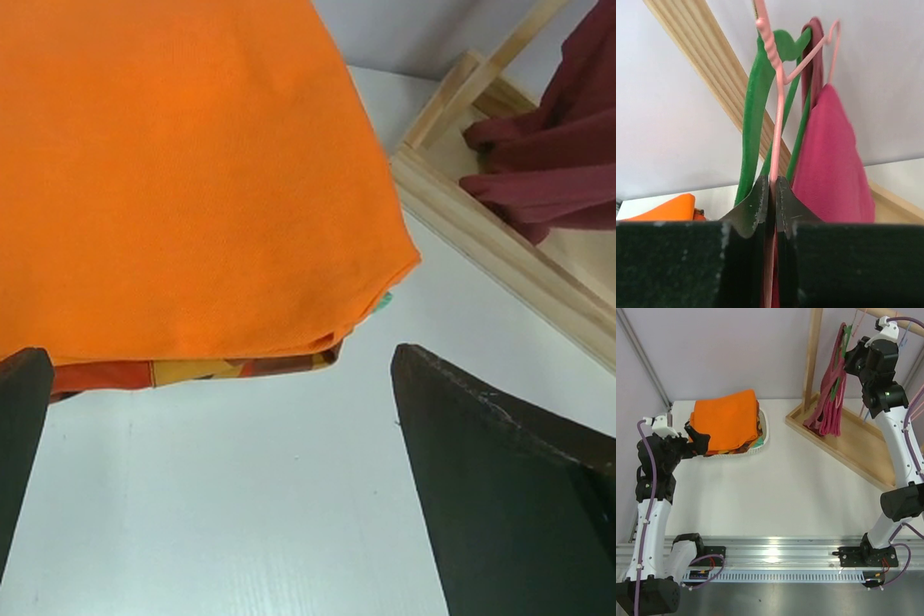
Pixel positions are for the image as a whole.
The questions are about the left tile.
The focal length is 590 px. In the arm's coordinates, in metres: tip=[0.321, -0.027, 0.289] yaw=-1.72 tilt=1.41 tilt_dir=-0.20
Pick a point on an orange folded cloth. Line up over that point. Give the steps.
Orange folded cloth: at (145, 147)
Going straight down, the gripper lands at: (94, 510)
Gap right in the image: about -0.005 m, after correcting for the viewing angle (in raw pixels, the point is right of the landing spot)
Gap up in the image: about 0.183 m
Image right, in the arm's axes = (cos(yaw), sin(yaw)) = (cos(-1.72), sin(-1.72)) = (-0.149, -0.989)
Image up, in the arm's axes = (-sin(yaw), cos(yaw)) = (0.989, -0.149)
Move = gap right * image right + gap up * image up = -0.005 * (-0.149, -0.989) + 0.183 * (0.989, -0.149) = (0.182, -0.022) m
New position = tip + move = (0.321, -0.027) + (0.182, -0.022) = (0.503, -0.049) m
Length of the move = sqrt(0.182^2 + (-0.022)^2) = 0.183 m
Already lined up (within 0.02 m)? 0.183 >= 0.02, so no
